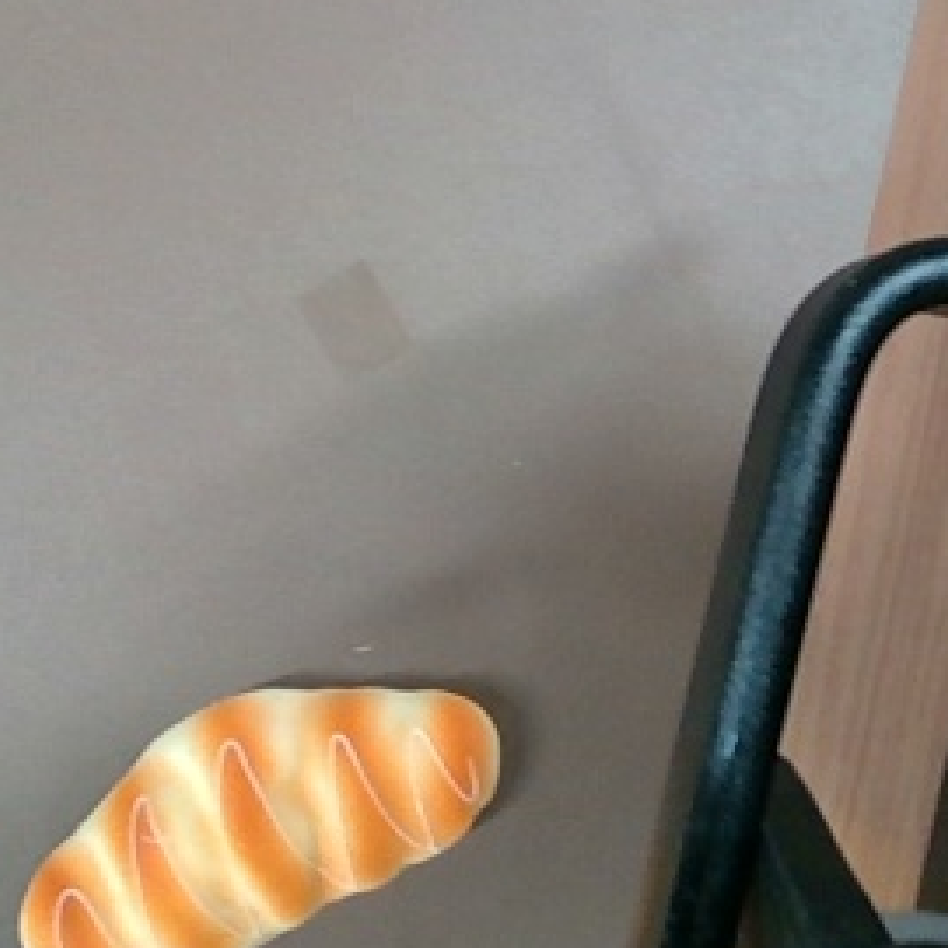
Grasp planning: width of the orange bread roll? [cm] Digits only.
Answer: 5.8
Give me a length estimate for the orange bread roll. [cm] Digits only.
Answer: 13.3
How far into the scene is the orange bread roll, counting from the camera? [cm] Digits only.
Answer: 34.5
